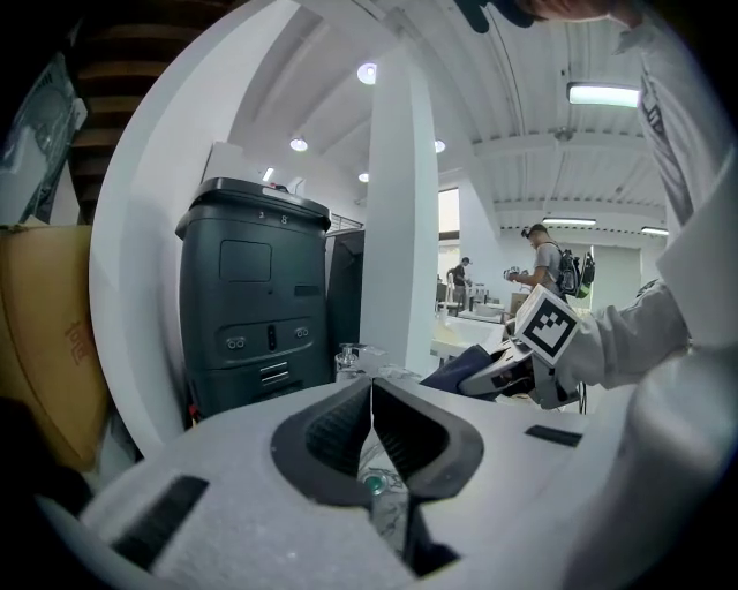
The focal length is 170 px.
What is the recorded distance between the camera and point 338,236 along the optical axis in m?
0.990

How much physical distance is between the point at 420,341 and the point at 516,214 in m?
4.350

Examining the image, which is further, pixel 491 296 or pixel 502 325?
pixel 491 296

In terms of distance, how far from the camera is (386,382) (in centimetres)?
9.9

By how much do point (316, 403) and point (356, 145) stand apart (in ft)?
18.550

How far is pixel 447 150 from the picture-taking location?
336.0cm

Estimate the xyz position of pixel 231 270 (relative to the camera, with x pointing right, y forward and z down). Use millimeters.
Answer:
(-400, 425, -68)

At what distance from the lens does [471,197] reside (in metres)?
4.345

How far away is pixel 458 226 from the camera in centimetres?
495.7

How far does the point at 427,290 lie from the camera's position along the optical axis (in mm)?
627

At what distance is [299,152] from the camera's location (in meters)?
4.091

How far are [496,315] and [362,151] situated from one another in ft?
17.220

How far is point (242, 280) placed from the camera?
45.1 centimetres

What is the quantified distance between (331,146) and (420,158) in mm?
5077

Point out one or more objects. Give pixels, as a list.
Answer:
- greenish knob (371, 488)

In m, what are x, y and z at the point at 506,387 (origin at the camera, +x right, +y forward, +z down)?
(0.195, 0.191, 0.134)

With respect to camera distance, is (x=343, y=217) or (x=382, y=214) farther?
(x=343, y=217)

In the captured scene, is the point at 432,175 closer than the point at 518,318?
No
